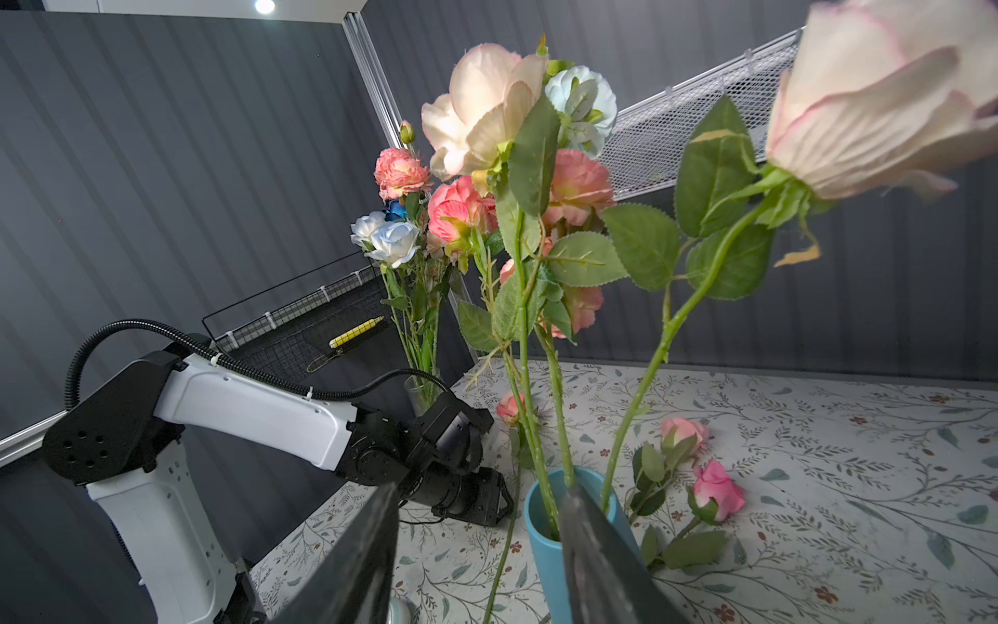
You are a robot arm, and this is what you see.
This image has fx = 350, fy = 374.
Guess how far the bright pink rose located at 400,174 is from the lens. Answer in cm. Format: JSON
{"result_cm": 53.3}
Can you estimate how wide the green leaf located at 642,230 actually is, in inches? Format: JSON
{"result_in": 1.2}
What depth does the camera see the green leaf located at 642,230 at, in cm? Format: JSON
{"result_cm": 16.8}
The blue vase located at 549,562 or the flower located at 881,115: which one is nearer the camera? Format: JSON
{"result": "flower"}
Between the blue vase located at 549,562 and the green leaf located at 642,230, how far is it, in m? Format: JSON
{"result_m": 0.220}
